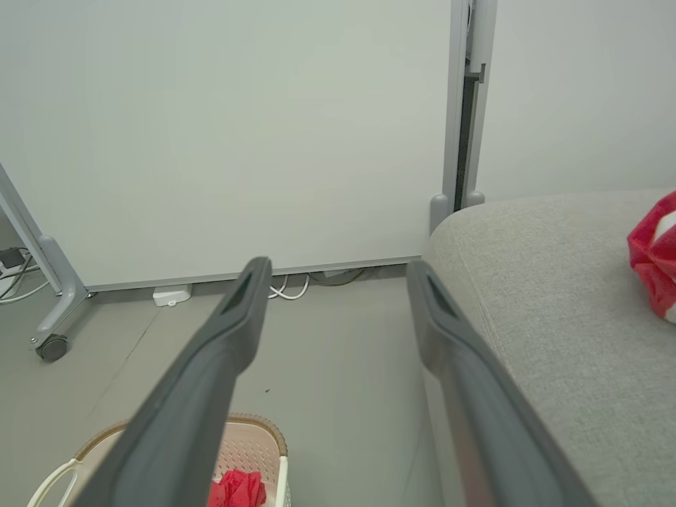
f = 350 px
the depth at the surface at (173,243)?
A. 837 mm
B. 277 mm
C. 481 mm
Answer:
A
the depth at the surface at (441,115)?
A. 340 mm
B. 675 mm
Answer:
B
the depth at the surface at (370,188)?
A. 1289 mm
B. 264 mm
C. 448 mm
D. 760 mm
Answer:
D
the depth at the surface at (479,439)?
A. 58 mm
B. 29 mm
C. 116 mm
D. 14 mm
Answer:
A
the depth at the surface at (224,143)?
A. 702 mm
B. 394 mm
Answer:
A
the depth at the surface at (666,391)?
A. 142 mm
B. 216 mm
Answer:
B
